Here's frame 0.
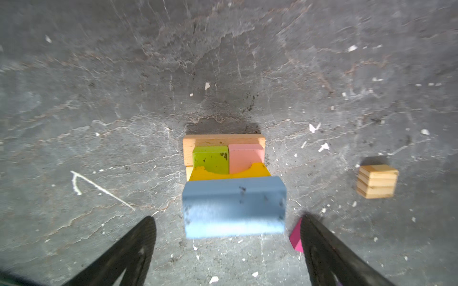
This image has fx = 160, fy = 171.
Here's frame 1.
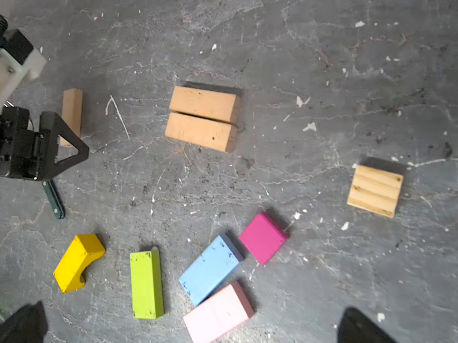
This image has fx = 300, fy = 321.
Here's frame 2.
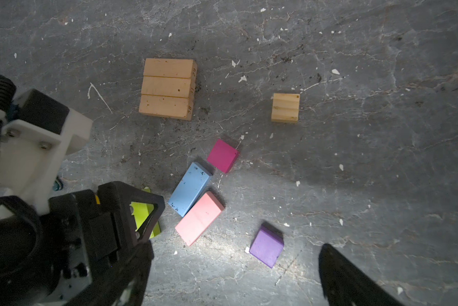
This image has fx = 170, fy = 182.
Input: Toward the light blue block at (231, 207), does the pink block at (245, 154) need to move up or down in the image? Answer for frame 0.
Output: down
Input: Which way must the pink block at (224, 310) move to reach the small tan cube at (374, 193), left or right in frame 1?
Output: right
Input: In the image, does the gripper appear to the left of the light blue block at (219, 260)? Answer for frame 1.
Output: yes
